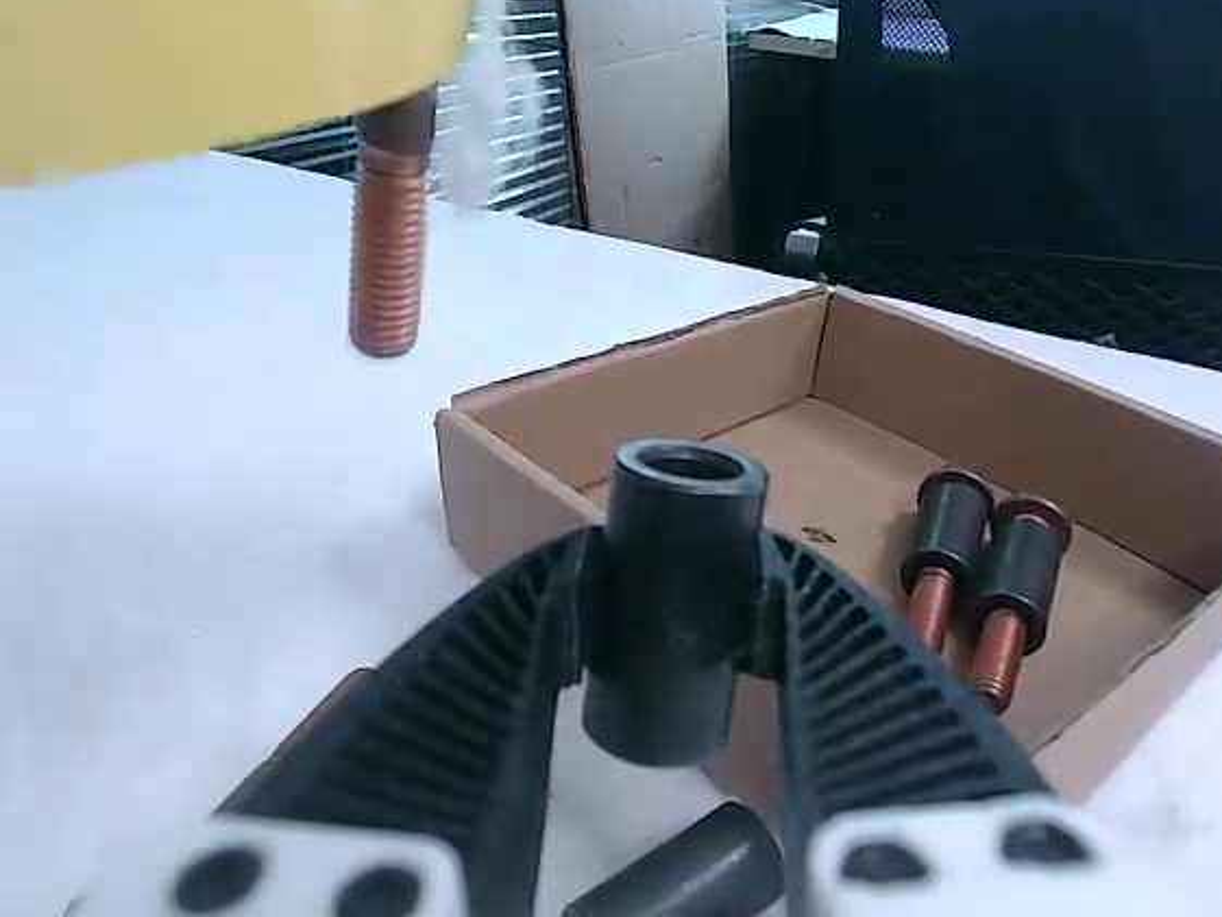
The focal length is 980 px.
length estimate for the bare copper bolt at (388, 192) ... 2.7 centimetres.
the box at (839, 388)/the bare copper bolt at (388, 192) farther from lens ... The box.
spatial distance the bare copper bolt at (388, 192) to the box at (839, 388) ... 21.6 centimetres.
